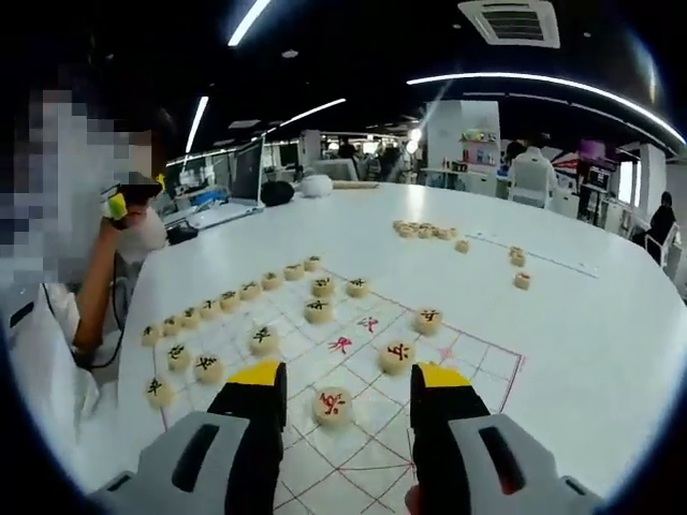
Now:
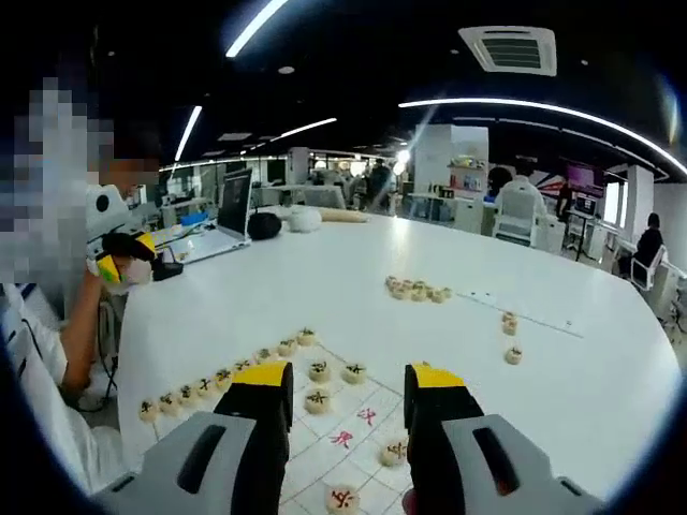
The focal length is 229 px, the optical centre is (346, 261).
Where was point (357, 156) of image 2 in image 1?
[370, 136]
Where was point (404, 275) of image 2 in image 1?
[411, 219]
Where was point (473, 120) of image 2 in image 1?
[483, 95]
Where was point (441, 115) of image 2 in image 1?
[450, 91]
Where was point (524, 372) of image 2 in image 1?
[532, 296]
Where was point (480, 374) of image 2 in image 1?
[486, 296]
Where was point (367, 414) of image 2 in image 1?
[369, 322]
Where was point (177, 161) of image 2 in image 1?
[188, 153]
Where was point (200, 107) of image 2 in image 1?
[206, 98]
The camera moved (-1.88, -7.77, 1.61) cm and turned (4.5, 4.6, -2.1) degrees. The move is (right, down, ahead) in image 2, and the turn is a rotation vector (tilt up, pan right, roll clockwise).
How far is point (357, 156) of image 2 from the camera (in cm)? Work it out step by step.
Match in image 1: (370, 136)
Lens distortion: too large to triangulate
Depth ≈ 523.1 cm
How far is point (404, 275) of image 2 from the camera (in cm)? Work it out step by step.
Match in image 1: (411, 219)
Lens distortion: small
With the camera's turn undone = (411, 219) rotated by (-4.5, -4.6, 2.1) degrees = (392, 240)
Parallax in y = 240 − 275 = -35 px
Pixels from centre = 240 − 261 = -21 px
Depth = (focal length × move down − pixels from centre × move ahead) ÷ parallax = (229 × (-7.77) − (-21) × 1.61) ÷ (-35) = (-1779.33 − (-33.81)) ÷ (-35) = -1745.52 ÷ (-35) = 49.9 cm
